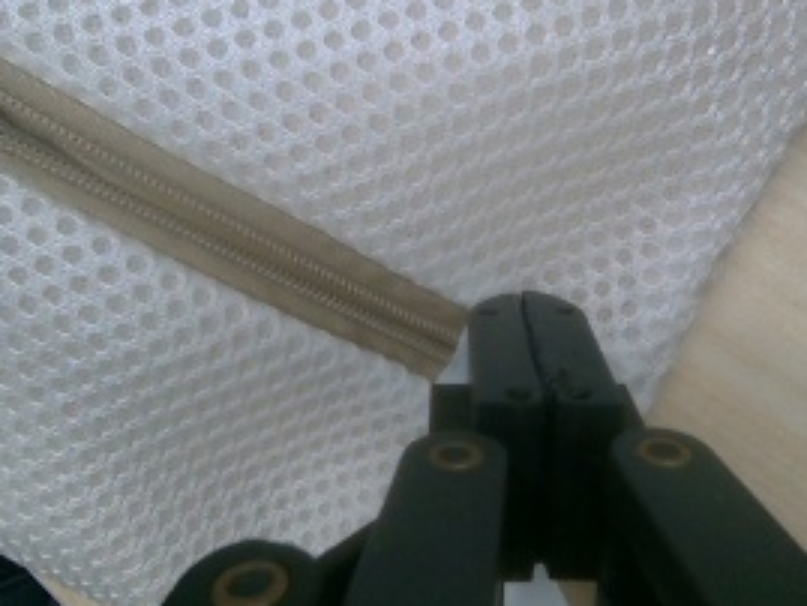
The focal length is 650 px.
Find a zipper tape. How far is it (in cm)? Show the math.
Position in the image: (280, 265)
Edges: (103, 217), (145, 141)
Size in the image = sqrt((145 - 103)**2 + (217 - 141)**2) = 87 px
Real size ~ 1.6 cm
Depth = focal length * real size / size in the image = 650 * 1.6 / 87 = 12.0 cm
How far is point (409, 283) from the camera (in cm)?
10.5
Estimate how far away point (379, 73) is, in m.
0.114
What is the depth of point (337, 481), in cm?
10.8
